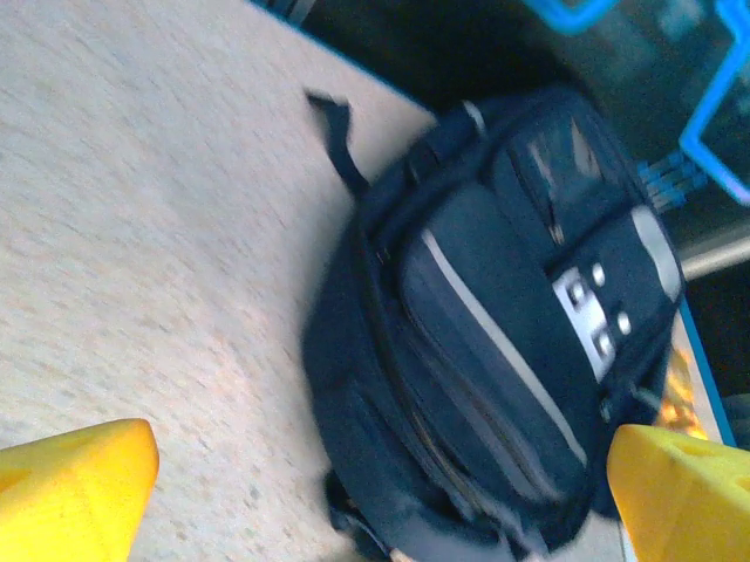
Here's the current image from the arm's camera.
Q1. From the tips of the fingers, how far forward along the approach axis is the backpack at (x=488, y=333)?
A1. 8.4 in

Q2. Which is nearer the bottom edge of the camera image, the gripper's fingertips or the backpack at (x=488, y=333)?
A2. the gripper's fingertips

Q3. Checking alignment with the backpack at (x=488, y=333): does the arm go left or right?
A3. right

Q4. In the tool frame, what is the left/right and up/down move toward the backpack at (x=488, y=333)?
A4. right by 3.0 in, down by 4.4 in

